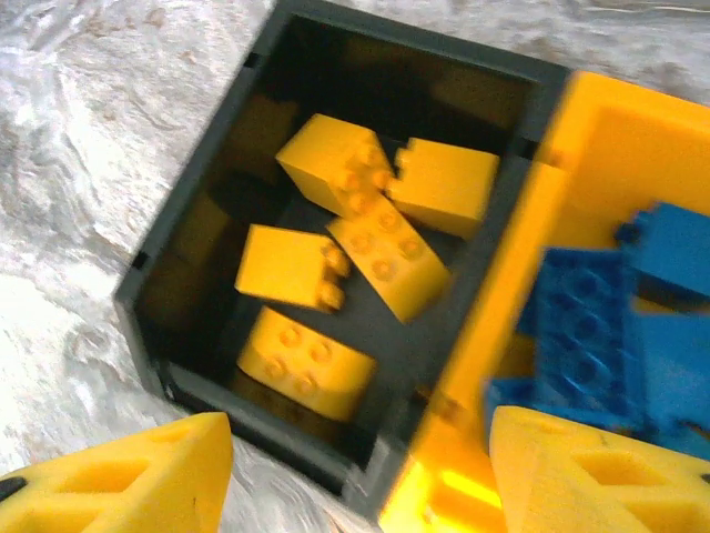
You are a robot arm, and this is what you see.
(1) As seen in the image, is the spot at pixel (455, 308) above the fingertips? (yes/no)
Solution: Yes.
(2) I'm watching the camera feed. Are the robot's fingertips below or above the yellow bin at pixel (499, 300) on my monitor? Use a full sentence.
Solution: The robot's fingertips appear below the yellow bin at pixel (499, 300) in the picture.
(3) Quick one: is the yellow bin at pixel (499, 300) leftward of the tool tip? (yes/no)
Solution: No
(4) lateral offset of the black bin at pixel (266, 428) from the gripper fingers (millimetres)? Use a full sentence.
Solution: To line the gripper up with the black bin at pixel (266, 428), it needs to move 37mm left.
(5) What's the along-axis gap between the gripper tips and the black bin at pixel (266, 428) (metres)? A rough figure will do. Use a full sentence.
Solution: The forward offset of the black bin at pixel (266, 428) from the gripper's fingertips along the approach axis is 0.06m.
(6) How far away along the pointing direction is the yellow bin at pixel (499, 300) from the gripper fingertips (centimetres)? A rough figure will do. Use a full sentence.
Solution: The axial distance from the jaws to the yellow bin at pixel (499, 300) is 5cm.
